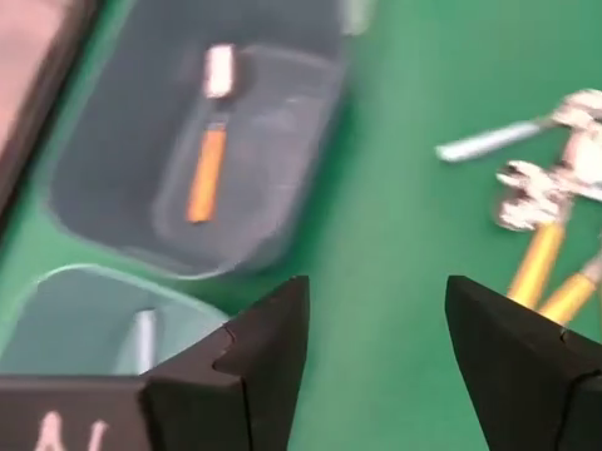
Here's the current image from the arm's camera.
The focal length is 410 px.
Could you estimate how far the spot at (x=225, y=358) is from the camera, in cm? 6.5 cm, roughly.
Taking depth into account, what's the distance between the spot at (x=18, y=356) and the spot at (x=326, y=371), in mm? Around 238 mm, point to point.
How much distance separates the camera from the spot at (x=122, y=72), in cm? About 36.3 cm.
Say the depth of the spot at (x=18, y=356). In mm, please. 322 mm or so.
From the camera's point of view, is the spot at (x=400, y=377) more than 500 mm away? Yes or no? No.
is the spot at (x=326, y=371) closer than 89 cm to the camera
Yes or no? Yes.
